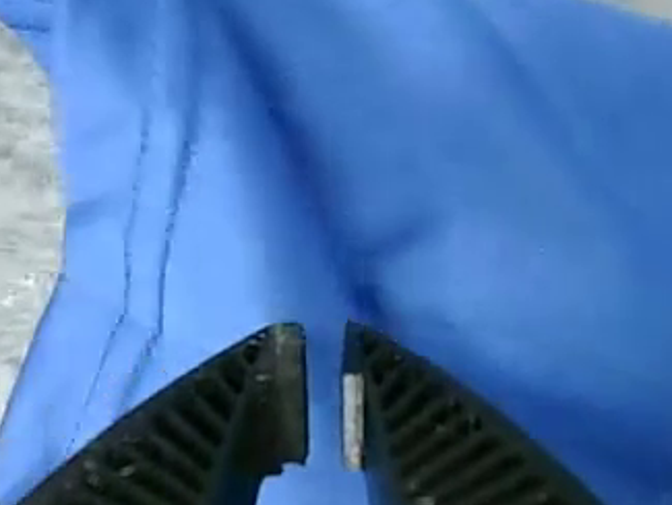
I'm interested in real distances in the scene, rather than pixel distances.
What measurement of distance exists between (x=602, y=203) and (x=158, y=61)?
0.246ft

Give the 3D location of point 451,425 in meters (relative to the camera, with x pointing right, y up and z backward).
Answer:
(0.013, -0.020, -0.108)

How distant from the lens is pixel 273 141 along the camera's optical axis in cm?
14.6

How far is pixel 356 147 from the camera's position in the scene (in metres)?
0.151

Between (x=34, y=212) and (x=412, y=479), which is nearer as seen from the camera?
(x=412, y=479)

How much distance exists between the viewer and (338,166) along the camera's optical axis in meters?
0.151

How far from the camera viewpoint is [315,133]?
15.0 cm

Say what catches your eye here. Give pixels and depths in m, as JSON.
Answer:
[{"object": "blue shirt", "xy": [571, 187], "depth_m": 0.153}]

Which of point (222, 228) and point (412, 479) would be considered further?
point (222, 228)

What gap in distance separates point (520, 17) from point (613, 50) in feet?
0.053

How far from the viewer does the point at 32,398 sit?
16.6cm

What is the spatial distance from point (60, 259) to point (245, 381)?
0.061 metres

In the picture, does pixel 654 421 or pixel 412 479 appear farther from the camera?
pixel 654 421

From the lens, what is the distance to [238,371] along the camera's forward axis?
4.74 inches

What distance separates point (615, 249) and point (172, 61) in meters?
0.078

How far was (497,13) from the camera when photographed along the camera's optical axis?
0.148m

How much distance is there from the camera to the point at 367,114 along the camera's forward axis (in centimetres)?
15.0

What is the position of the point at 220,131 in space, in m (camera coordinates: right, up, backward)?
(-0.018, 0.018, -0.142)
